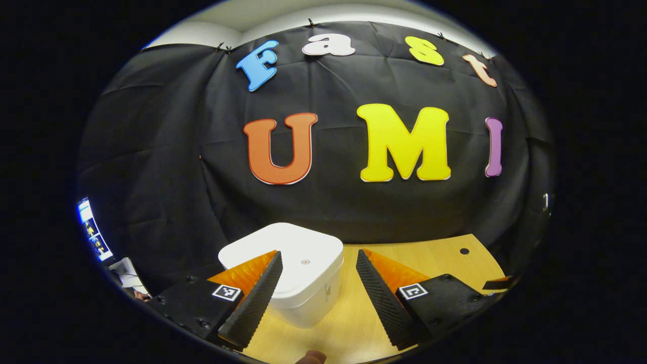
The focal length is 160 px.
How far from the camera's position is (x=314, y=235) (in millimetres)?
322

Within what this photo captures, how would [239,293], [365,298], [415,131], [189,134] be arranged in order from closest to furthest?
[239,293] → [365,298] → [415,131] → [189,134]

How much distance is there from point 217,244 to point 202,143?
594mm

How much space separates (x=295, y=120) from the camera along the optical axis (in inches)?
21.66

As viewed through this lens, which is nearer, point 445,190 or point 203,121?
point 445,190

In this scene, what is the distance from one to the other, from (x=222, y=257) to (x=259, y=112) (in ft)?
1.984

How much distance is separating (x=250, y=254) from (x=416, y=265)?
0.568m

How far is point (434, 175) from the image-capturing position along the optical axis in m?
0.469

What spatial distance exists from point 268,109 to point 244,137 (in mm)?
167

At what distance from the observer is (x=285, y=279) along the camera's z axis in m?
0.198

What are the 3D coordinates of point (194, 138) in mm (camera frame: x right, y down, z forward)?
(-622, -269, 572)

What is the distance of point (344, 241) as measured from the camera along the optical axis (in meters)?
0.638

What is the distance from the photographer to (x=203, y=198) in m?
0.643

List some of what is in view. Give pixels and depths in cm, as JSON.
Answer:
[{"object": "white bin", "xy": [293, 275], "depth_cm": 20.7}]

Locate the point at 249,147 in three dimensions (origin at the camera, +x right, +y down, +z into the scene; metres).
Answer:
(-0.298, -0.184, 0.596)

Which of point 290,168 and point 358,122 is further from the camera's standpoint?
point 290,168

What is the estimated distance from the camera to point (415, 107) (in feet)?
1.440

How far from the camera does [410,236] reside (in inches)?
22.74
